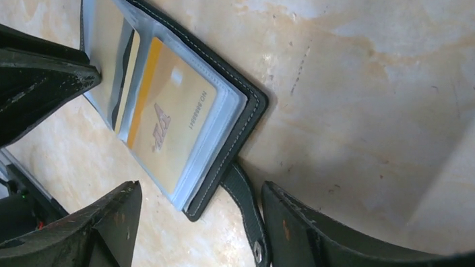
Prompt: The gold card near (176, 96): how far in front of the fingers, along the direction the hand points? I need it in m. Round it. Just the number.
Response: 0.05

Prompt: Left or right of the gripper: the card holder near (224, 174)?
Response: right

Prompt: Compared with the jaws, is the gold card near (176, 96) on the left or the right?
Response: left

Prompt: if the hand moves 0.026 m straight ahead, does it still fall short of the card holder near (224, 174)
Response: no

